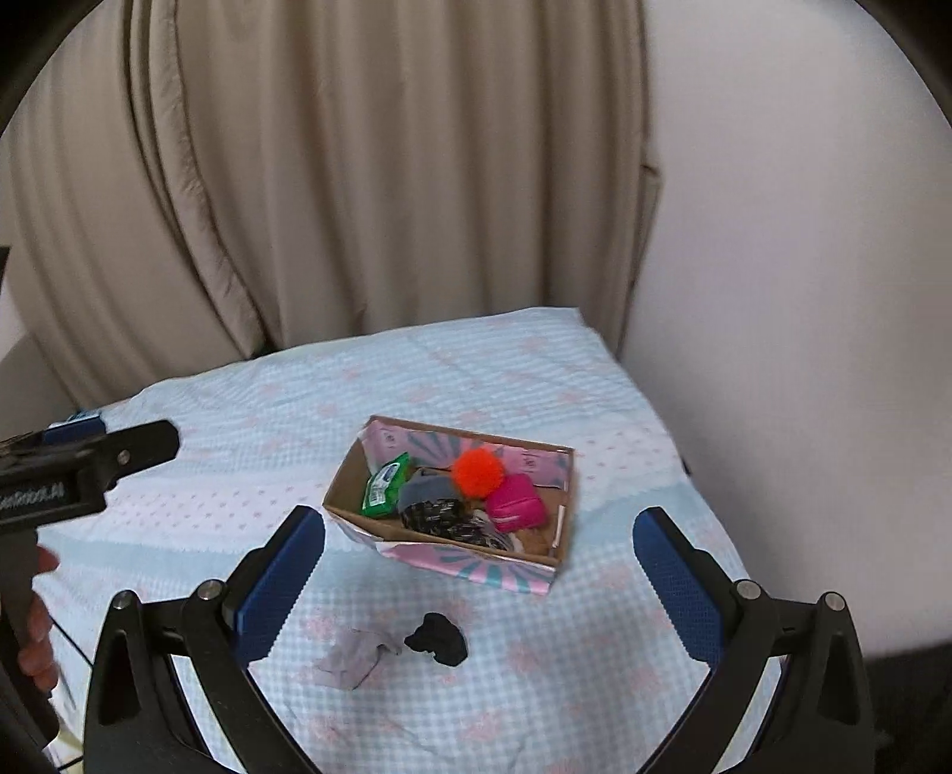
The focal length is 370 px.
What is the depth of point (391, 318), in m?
0.945
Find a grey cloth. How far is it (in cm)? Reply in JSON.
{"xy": [355, 654], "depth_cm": 37.3}
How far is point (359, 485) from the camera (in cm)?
52.3
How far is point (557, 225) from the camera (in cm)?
84.6
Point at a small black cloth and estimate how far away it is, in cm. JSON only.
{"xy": [434, 635], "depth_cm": 37.3}
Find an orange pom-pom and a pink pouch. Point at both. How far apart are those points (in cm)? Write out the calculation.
Orange pom-pom: at (477, 471), depth: about 49.6 cm
Pink pouch: at (513, 506), depth: about 44.5 cm
Offset in the image plane: about 5.7 cm
Depth offset = 49.6 - 44.5 = 5.1 cm
Distance = sqrt(offset in the image plane^2 + depth offset^2) = sqrt(5.7^2 + 5.1^2) = 7.6 cm
